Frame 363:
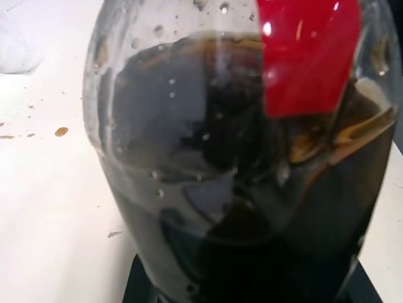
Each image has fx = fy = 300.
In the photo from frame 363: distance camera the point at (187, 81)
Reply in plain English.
From the lens, the point at (187, 81) is about 12.0 cm away.
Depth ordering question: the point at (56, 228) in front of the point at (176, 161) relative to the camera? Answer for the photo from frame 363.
No.
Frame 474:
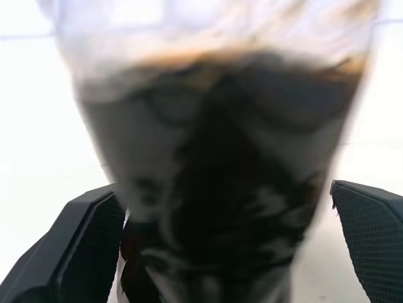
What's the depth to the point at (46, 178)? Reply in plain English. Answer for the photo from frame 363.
Looking through the camera, the point at (46, 178) is about 18.0 cm away.
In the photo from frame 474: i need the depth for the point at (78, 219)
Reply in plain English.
The camera's distance to the point at (78, 219) comes out to 6.9 cm.
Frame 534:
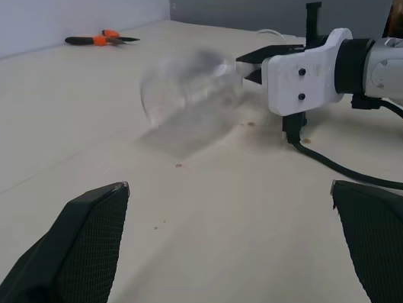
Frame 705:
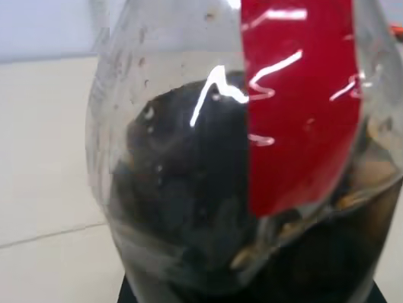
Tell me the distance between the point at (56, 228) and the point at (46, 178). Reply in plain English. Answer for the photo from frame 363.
The segment joining the point at (56, 228) and the point at (46, 178) has a length of 4.0 cm.
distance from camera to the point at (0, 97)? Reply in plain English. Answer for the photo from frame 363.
The range from the camera to the point at (0, 97) is 25.1 cm.
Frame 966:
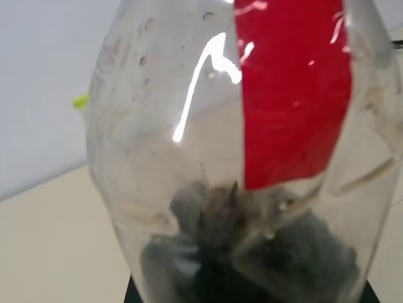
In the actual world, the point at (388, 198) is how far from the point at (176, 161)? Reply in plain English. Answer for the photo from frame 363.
As the crow flies, the point at (388, 198) to the point at (176, 161) is 12.3 cm.
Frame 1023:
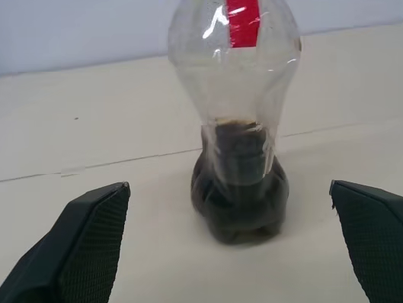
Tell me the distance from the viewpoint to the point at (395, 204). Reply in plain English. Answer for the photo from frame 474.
The point at (395, 204) sits 7.1 cm from the camera.
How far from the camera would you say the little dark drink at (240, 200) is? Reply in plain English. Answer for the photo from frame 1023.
Judging by eye, the little dark drink at (240, 200) is 15.2 cm from the camera.
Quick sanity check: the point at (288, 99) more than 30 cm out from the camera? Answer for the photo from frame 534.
No.
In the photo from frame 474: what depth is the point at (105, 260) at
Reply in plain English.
From the lens, the point at (105, 260) is about 7.7 cm away.
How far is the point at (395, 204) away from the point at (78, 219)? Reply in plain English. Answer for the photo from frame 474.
The actual distance between the point at (395, 204) and the point at (78, 219) is close to 7.6 cm.
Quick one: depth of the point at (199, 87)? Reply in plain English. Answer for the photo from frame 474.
The range from the camera to the point at (199, 87) is 7.2 cm.
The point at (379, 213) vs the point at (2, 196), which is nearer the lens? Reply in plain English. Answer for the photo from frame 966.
Between the point at (379, 213) and the point at (2, 196), the one closer to the camera is the point at (379, 213).
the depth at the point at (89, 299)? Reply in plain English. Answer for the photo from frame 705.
The depth of the point at (89, 299) is 13.9 cm.
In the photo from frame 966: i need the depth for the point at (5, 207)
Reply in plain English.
The range from the camera to the point at (5, 207) is 44.7 cm.
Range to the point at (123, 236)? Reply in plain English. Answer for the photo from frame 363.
From the lens, the point at (123, 236) is about 14.9 cm away.
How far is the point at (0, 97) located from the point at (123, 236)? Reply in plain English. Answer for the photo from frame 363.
The vector from the point at (0, 97) to the point at (123, 236) has a length of 18.6 cm.
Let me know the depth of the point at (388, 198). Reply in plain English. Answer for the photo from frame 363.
From where the picture was taken, the point at (388, 198) is about 16.0 cm away.
